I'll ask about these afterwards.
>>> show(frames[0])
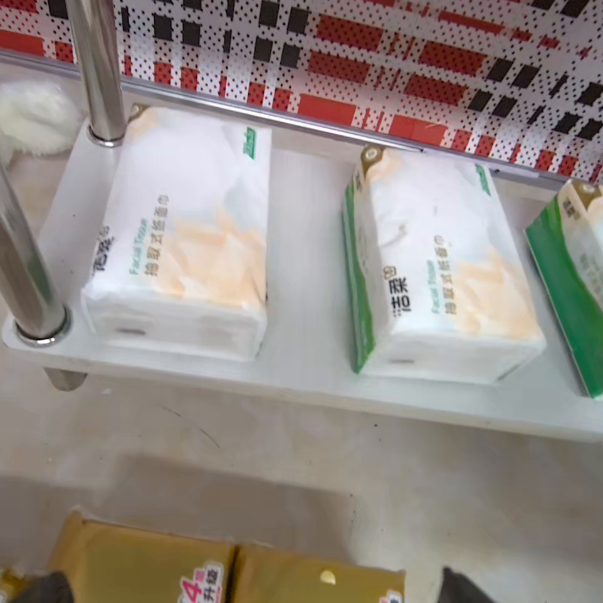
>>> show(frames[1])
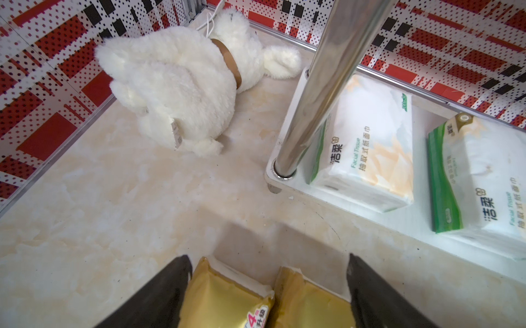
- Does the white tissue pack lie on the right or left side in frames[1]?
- right
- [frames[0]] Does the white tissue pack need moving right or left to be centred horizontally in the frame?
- right
